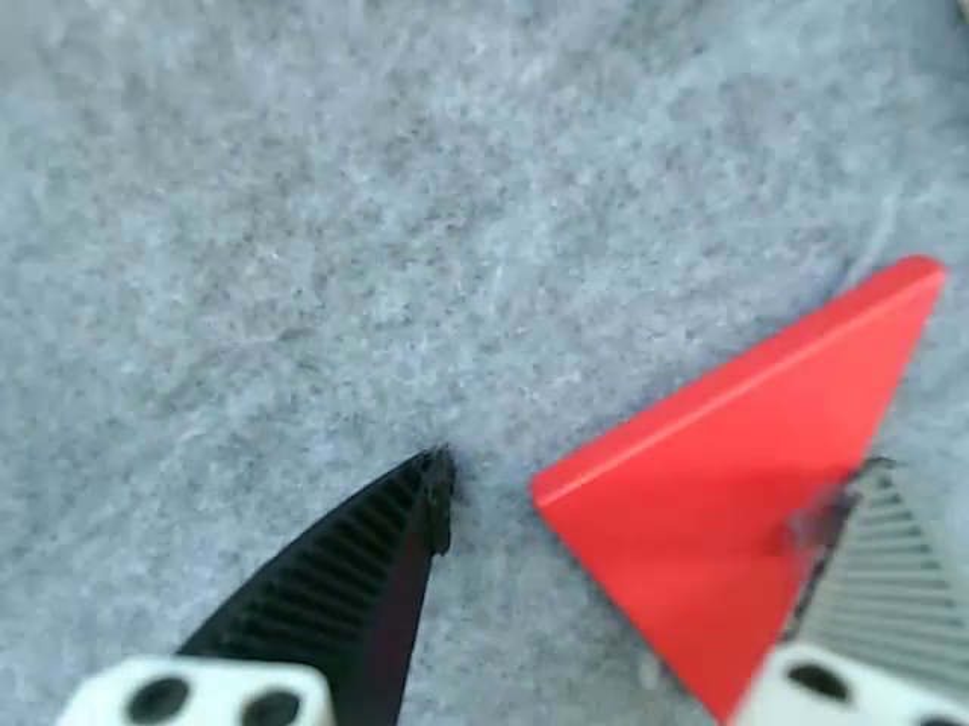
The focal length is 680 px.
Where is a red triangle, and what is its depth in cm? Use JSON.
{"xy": [674, 507], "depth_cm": 10.8}
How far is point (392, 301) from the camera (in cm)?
10.2
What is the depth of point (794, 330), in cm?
10.2
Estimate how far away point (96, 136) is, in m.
0.091
